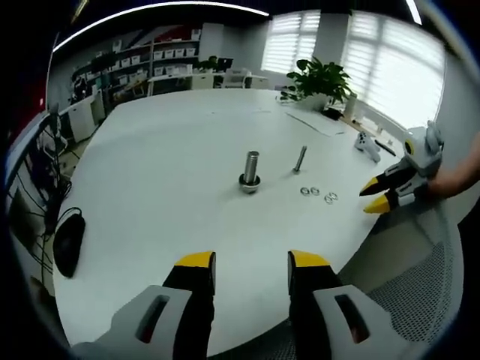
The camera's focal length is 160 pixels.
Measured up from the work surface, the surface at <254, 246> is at 0.0 cm.
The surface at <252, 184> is 1.8 cm above the work surface.
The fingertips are 6.9 cm off the work surface.
